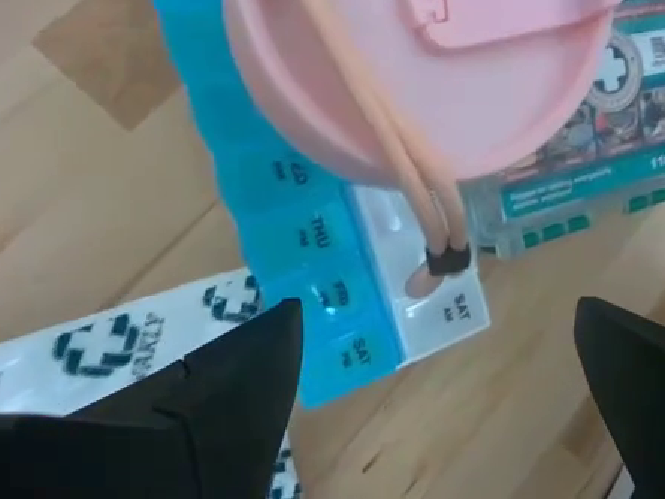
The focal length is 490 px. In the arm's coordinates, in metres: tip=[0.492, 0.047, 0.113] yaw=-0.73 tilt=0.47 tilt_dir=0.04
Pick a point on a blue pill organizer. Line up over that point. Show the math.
Blue pill organizer: at (296, 245)
Spot straight below the gripper: (343, 271)
Error right in the image ≈ -0.019 m
Error up in the image ≈ 0.010 m
Image right, in the arm's axes = (cos(yaw), sin(yaw)) = (cos(-0.73), sin(-0.73)) = (0.745, -0.667)
Image up, in the arm's axes = (-sin(yaw), cos(yaw)) = (0.667, 0.745)
Move = error right × image right + error up × image up = -0.019 × (0.745, -0.667) + 0.010 × (0.667, 0.745) = (-0.007, 0.020) m
Target = tip + move = (0.492, 0.047) + (-0.007, 0.020) = (0.485, 0.067) m
Distance to move = √((-0.007)² + 0.020²) = 0.021 m
Already lined up (within 0.02 m)? 0.021 ≥ 0.02, so no
